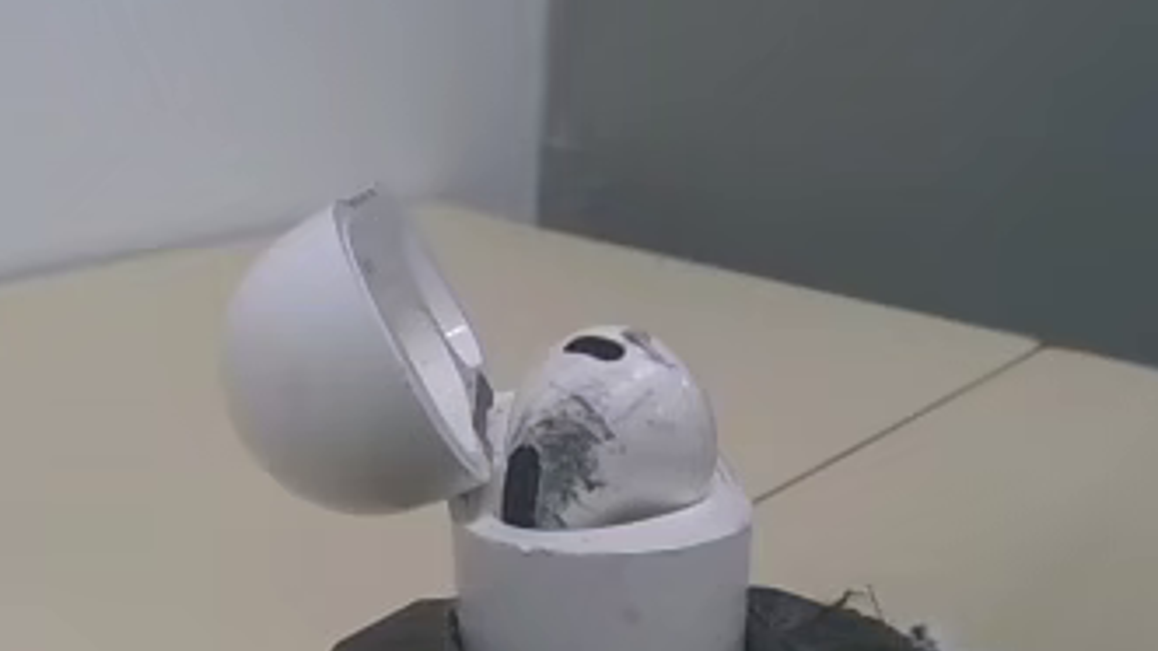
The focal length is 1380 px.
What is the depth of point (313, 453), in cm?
9.2
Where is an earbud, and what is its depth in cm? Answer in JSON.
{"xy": [613, 439], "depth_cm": 8.6}
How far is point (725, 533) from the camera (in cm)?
8.4
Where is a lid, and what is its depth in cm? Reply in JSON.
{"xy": [348, 351], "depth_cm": 8.8}
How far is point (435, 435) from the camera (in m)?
0.088
